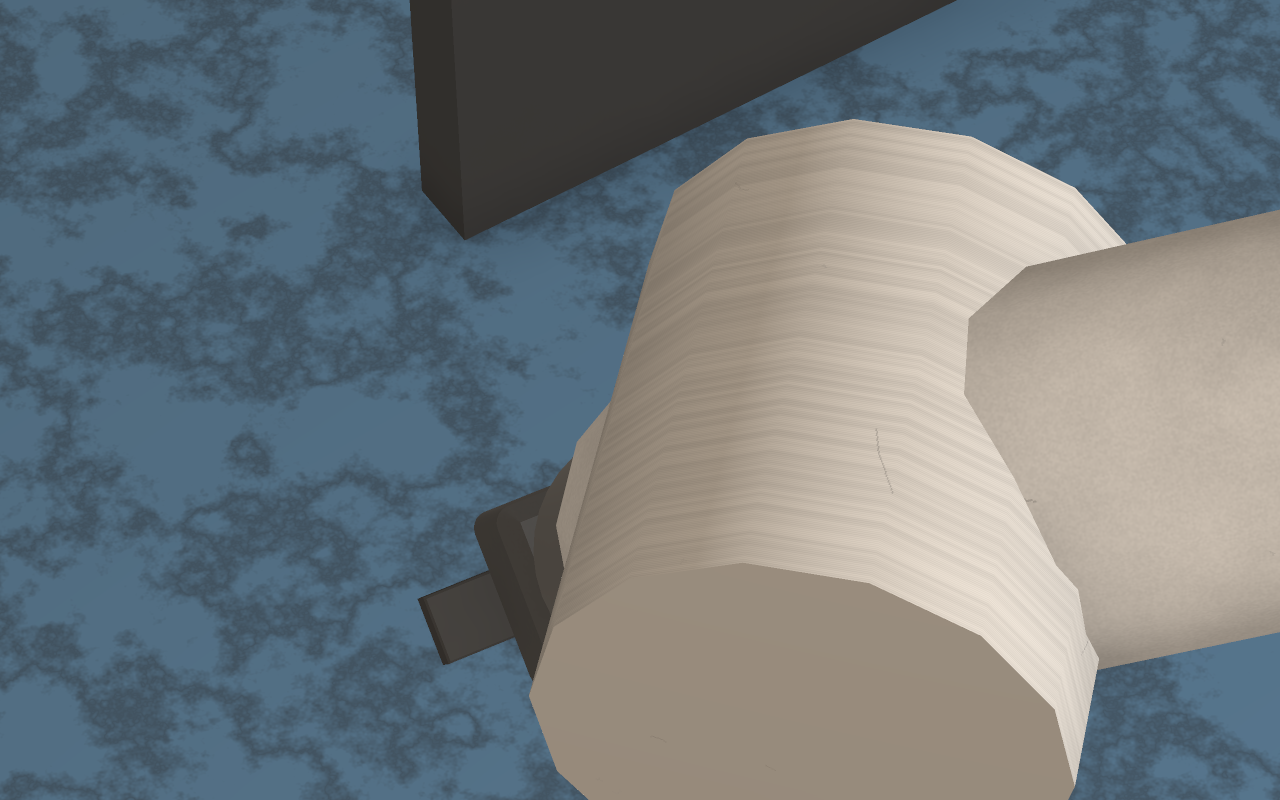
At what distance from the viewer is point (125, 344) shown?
7.592 feet

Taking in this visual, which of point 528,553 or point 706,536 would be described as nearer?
point 706,536

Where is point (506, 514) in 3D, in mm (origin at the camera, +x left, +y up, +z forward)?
(29, -25, 1142)

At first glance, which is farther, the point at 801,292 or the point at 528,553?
the point at 528,553

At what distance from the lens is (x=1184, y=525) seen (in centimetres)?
96.8

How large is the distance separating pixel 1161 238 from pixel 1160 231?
4.472 feet

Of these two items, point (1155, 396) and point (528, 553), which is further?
point (528, 553)

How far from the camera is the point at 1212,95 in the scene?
2.406 m

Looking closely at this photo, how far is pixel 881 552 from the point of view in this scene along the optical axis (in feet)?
3.109

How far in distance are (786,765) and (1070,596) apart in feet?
0.211

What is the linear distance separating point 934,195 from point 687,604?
0.102 m

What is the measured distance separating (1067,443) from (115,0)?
1533 mm

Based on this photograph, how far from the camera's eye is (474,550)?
2.235 meters

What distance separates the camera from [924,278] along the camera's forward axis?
3.249ft

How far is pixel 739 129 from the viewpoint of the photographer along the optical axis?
239.5 cm

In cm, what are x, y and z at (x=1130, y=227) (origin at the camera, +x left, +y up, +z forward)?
(-22.3, 7.8, 235.3)

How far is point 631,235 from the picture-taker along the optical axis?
2.353 m

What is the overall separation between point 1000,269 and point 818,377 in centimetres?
4.8

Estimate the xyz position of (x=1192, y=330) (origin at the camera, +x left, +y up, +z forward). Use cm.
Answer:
(-10.4, 1.3, 97.0)

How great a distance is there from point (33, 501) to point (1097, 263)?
1.312m

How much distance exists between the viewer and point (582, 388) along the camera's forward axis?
7.527 ft
